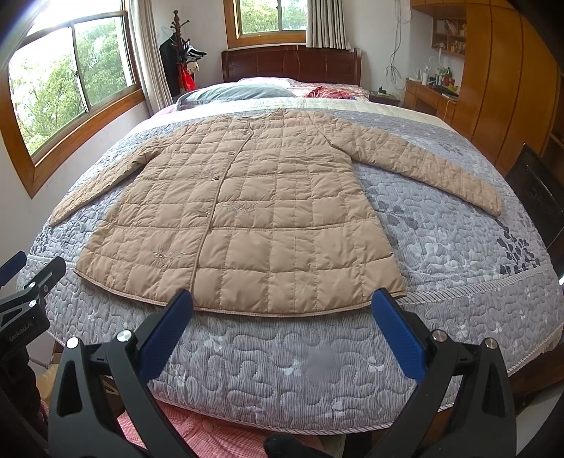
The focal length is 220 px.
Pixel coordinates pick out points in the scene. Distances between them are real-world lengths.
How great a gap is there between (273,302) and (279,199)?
0.16m

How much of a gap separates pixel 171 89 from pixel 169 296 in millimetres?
2467

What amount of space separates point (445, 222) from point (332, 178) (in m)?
0.22

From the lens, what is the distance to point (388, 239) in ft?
0.96

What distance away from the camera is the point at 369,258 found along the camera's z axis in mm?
252

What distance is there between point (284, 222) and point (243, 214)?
63 mm

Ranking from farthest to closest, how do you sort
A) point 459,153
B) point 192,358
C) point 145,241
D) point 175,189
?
1. point 459,153
2. point 175,189
3. point 145,241
4. point 192,358

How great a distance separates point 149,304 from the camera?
242 mm

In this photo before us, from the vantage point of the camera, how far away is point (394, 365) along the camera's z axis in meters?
0.18

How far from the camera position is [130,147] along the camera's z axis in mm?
575

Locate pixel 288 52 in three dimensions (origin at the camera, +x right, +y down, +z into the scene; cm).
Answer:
(6.6, -218.9, 197.7)

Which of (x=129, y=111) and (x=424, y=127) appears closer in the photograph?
(x=424, y=127)

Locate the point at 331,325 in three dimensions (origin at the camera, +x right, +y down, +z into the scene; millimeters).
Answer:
(53, 104, 222)

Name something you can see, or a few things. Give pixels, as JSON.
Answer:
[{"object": "dark chair", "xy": [539, 197]}]

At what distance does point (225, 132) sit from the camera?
0.51m

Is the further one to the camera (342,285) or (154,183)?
(154,183)

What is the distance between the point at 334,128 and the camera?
0.49 metres

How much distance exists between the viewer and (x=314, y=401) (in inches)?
6.59
